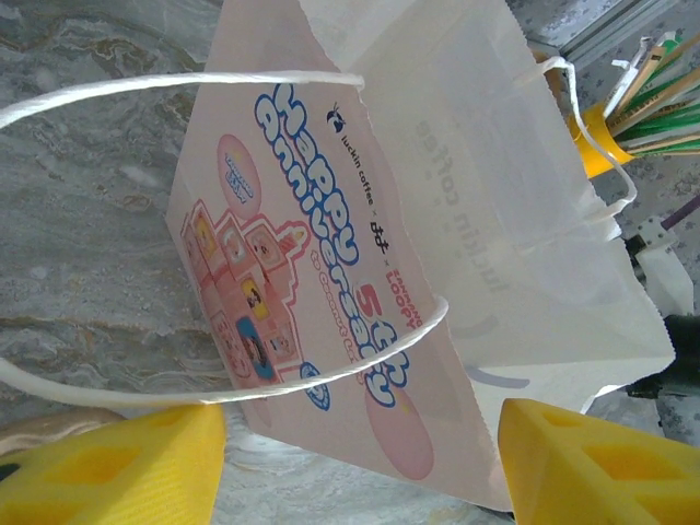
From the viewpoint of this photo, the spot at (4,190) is 34 cm away.
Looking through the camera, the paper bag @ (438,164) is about 25 cm away.
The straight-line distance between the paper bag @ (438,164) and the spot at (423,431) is 15 cm.
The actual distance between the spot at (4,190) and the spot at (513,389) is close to 40 cm.
